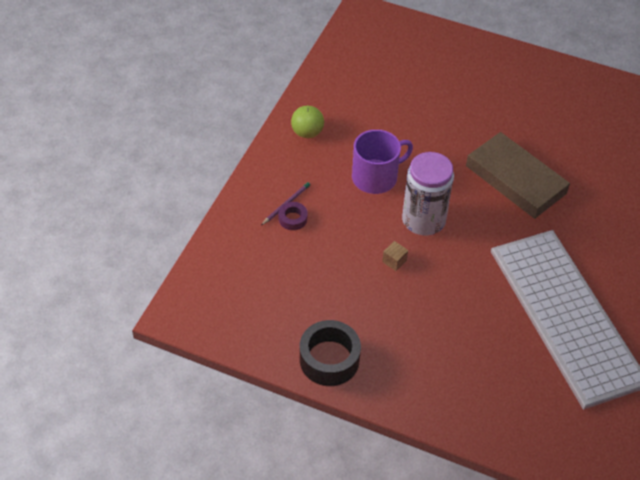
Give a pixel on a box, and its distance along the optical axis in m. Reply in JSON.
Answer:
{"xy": [517, 175], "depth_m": 2.131}

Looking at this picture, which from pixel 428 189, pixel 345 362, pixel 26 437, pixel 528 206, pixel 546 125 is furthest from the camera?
pixel 26 437

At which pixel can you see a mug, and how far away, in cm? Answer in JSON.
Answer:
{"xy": [377, 152], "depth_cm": 217.2}

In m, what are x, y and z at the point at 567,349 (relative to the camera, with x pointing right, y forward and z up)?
(0.434, 1.908, -0.192)

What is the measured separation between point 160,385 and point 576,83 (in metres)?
1.185

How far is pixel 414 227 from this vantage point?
206.2 centimetres

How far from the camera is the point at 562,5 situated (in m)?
3.473

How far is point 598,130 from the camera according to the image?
2.256m

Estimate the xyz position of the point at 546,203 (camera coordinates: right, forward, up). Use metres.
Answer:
(0.437, 2.099, 0.070)

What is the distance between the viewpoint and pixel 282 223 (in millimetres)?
2076

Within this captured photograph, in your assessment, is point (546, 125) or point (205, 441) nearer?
point (546, 125)

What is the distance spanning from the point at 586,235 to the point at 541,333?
260mm

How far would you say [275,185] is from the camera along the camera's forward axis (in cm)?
214.8

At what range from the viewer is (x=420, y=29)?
2436 mm

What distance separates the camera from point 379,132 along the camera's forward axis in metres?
2.126

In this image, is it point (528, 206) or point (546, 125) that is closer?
point (528, 206)

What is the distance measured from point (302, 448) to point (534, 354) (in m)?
0.772

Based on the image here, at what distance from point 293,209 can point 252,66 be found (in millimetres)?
1274

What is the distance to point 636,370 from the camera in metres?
1.884
